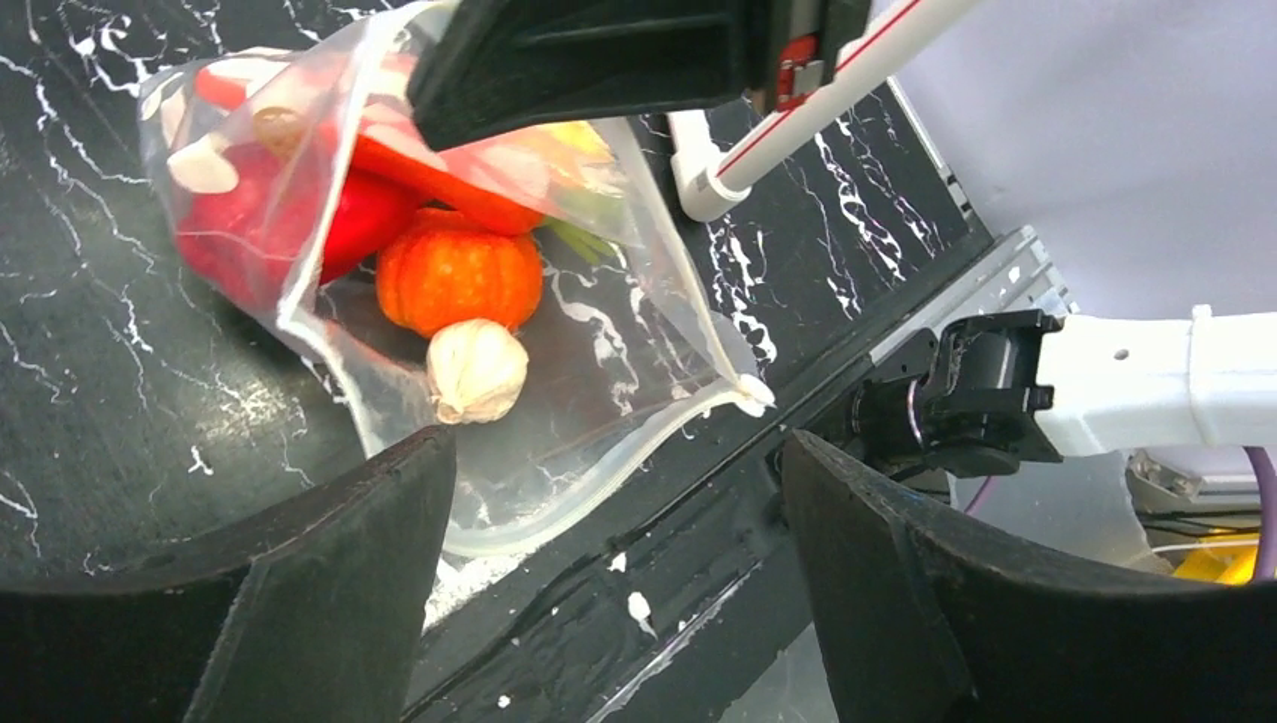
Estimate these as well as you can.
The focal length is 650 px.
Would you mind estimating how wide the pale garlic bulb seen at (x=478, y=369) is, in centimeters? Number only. 4.3
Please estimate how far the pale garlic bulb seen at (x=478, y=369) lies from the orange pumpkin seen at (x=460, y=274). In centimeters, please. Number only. 4.7
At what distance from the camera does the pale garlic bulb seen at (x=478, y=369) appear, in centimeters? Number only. 27.9
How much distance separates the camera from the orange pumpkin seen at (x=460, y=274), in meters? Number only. 0.294
